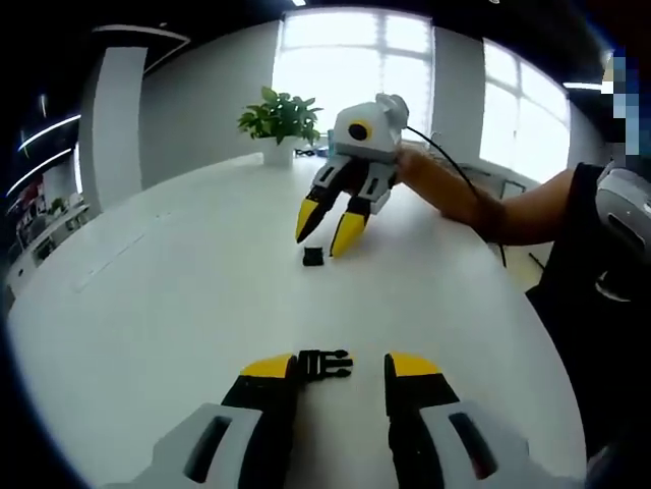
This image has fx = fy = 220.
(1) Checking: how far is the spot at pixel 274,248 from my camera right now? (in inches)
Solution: 9.7 inches.
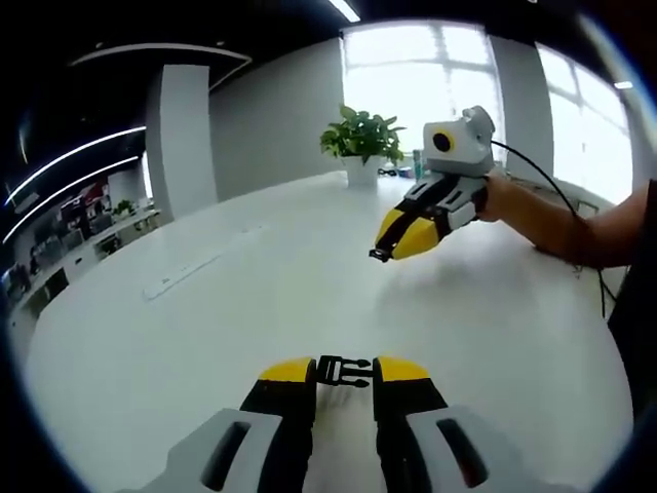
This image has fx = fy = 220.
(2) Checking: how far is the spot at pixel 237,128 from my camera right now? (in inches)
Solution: 98.3 inches.
